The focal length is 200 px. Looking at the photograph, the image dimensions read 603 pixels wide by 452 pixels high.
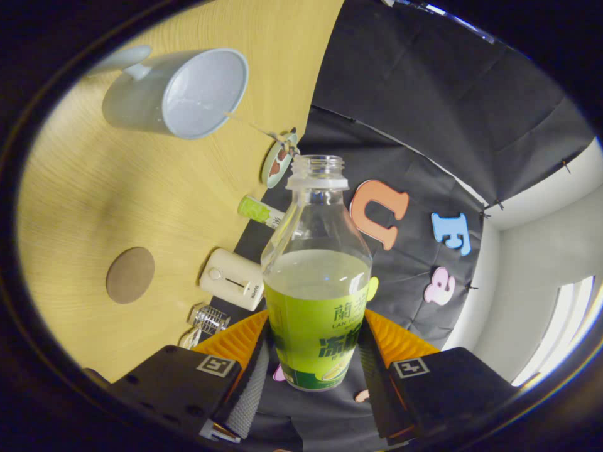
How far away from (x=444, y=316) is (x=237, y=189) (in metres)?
1.214

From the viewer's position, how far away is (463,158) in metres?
0.802

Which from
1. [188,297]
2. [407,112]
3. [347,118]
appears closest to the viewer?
[188,297]

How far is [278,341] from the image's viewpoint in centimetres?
11.1

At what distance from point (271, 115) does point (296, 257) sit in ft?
1.784

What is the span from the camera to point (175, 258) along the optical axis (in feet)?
1.309

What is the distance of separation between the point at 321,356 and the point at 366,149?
0.980 metres

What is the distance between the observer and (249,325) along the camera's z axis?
114 millimetres

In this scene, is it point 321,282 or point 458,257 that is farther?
point 458,257

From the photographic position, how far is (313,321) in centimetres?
9.2

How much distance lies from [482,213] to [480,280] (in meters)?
0.531

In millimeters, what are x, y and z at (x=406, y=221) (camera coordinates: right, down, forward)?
(486, -24, 857)

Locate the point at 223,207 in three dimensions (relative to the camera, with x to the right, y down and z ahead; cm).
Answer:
(-23.1, -6.3, 56.4)

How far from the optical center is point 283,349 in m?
0.110

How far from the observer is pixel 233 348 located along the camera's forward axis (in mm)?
86

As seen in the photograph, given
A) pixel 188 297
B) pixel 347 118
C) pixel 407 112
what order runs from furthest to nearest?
pixel 347 118, pixel 407 112, pixel 188 297

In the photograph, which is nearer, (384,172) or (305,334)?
(305,334)

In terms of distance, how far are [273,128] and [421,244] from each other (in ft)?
2.785

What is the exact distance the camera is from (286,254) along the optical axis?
3.89 inches

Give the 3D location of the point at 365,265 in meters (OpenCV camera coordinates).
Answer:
(0.033, 0.023, 0.099)

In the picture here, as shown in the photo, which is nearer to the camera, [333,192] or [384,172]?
[333,192]

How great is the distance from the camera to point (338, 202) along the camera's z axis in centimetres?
10.5
